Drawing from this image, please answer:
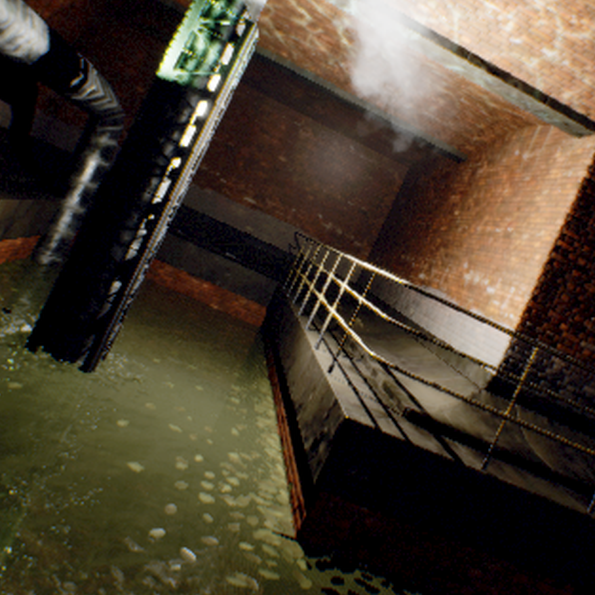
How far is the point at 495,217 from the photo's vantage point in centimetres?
1007

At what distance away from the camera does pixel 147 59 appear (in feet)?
54.2

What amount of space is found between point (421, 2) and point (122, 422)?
5887mm

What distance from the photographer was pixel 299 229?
692 inches

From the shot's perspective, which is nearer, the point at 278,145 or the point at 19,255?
the point at 19,255

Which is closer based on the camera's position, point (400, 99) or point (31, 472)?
point (31, 472)

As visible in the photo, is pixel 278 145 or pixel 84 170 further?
pixel 278 145

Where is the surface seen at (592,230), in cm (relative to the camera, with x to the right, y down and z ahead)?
(406, -93, 794)

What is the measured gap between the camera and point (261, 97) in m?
16.9

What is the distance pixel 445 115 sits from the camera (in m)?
11.5

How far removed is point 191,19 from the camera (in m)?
6.92

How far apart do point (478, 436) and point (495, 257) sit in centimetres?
366

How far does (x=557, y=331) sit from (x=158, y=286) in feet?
32.7

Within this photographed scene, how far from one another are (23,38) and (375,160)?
12.5 metres

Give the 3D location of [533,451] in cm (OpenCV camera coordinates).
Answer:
(281, 180, 718)

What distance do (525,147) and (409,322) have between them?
396 cm

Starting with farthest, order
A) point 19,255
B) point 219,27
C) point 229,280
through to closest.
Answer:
point 229,280 > point 19,255 > point 219,27

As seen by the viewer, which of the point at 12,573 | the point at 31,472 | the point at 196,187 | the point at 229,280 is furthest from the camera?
the point at 196,187

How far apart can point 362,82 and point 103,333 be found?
729 cm

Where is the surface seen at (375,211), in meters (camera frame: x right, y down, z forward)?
(2.35, -2.59, 17.69)

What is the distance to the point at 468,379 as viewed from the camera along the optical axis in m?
8.43

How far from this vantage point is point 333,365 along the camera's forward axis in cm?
709

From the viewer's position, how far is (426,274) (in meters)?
12.3
